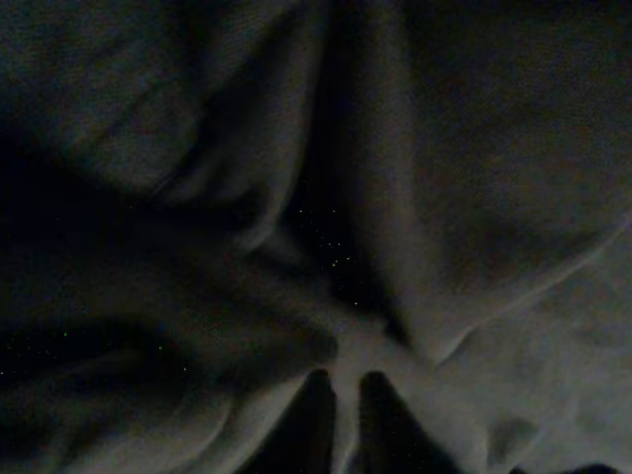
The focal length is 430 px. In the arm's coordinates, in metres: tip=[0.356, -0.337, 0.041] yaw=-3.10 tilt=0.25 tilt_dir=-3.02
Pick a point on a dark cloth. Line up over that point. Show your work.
Dark cloth: at (494, 140)
Going straight down, the gripper lands at: (321, 325)
Gap right in the picture ≈ 0.044 m
Gap up in the picture ≈ 0.049 m
Picture right, in the arm's axes = (cos(yaw), sin(yaw)) = (cos(-3.10), sin(-3.10)) = (-0.999, -0.042)
Picture up, in the arm's axes = (-sin(yaw), cos(yaw)) = (0.042, -0.999)
Move = gap right × picture right + gap up × picture up = 0.044 × (-0.999, -0.042) + 0.049 × (0.042, -0.999) = (-0.042, -0.051) m
Goal = tip + move = (0.356, -0.337) + (-0.042, -0.051) = (0.314, -0.388) m
Length of the move = √((-0.042)² + (-0.051)²) = 0.066 m
Lined up before moving (within 0.02 m)? 0.066 ≥ 0.02, so no
